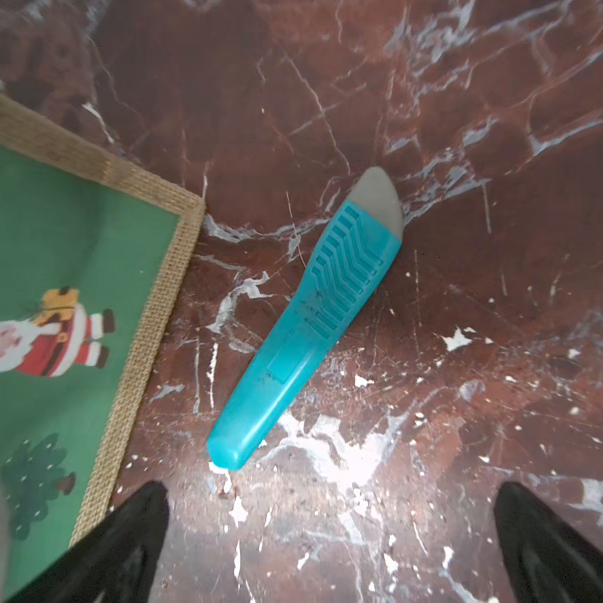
Measured across, the teal art knife comes to 1.1 inches.
The object referred to as the teal art knife is roughly 6.0 inches long.
The teal art knife is at a depth of 6.1 inches.
